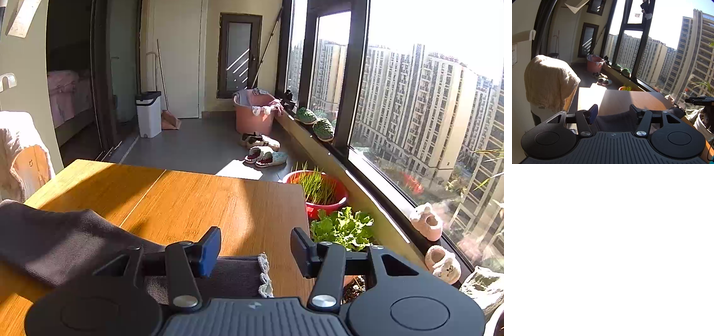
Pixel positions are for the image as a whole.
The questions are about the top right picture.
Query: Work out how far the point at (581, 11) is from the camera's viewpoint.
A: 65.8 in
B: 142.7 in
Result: A
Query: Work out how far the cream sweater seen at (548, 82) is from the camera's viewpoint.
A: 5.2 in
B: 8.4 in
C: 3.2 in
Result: B
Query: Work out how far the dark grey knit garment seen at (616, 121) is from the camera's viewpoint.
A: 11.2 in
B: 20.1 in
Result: A
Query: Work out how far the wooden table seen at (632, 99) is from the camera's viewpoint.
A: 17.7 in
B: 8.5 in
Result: A
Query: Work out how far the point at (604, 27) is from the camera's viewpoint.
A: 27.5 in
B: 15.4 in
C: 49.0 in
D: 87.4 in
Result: D
